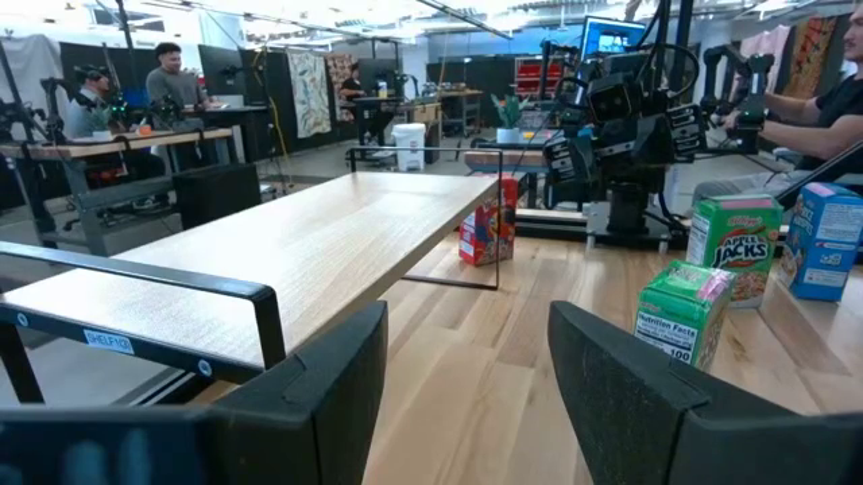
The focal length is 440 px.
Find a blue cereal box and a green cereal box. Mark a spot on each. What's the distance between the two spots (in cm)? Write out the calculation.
Blue cereal box: pixel (823, 240), depth: about 48.8 cm
Green cereal box: pixel (735, 220), depth: about 46.8 cm
Difference across the image: about 11.6 cm
Depth difference = 48.8 - 46.8 = 2.0 cm
Distance = sqrt(difference across the image^2 + depth difference^2) = sqrt(11.6^2 + 2.0^2) = 11.8 cm
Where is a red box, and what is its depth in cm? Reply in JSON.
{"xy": [478, 231], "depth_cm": 62.9}
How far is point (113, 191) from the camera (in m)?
2.206
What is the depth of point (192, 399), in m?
0.387
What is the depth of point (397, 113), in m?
4.179
